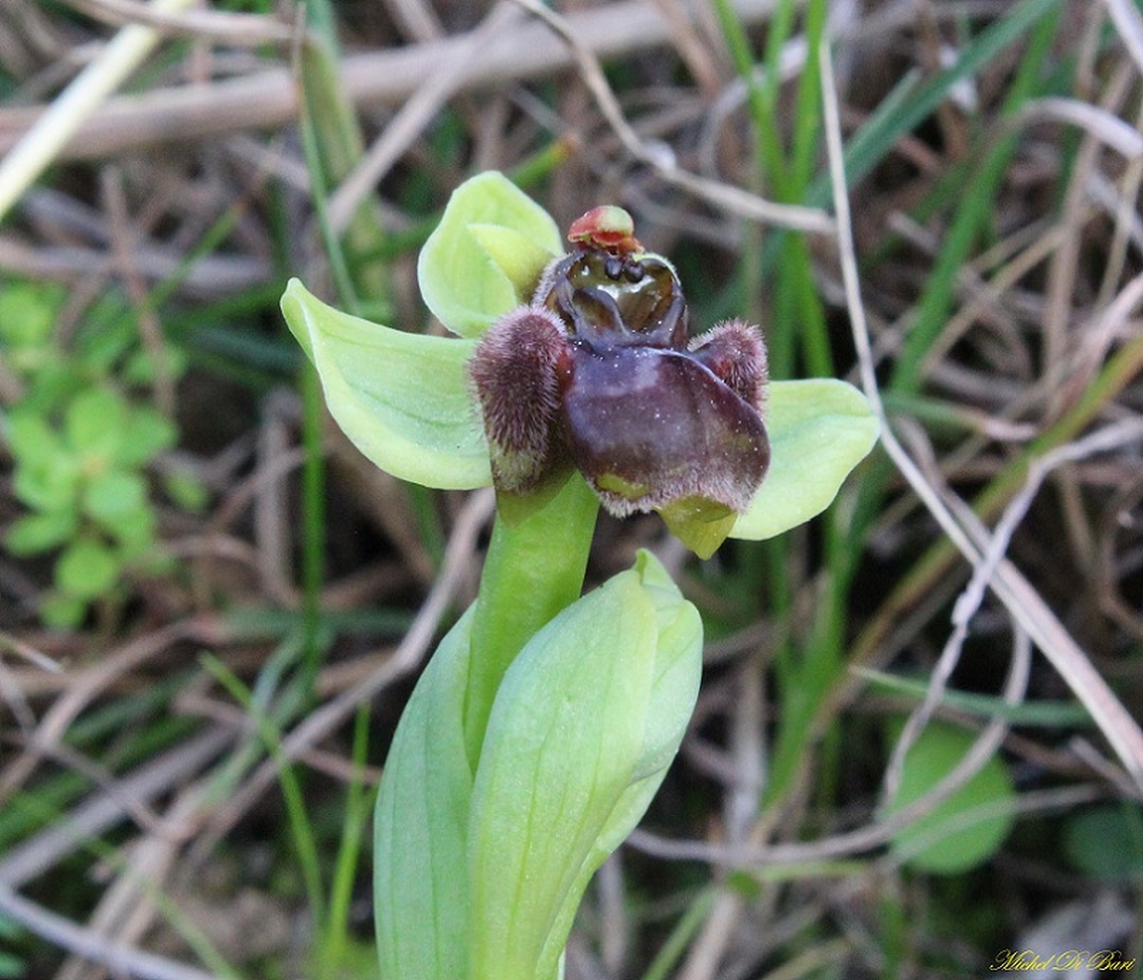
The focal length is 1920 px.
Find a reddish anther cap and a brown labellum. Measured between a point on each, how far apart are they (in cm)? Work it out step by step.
Reddish anther cap: at (606, 230), depth ≈ 7.6 cm
Brown labellum: at (626, 389), depth ≈ 7.0 cm
Offset in the image plane ≈ 0.7 cm
Depth offset = 7.6 - 7.0 = 0.6 cm
Total distance = √(offset in the image plane² + depth offset²) = √(0.7² + 0.6²) = 0.9 cm
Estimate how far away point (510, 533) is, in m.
0.07
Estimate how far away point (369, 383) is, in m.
0.07
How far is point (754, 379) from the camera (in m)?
0.07
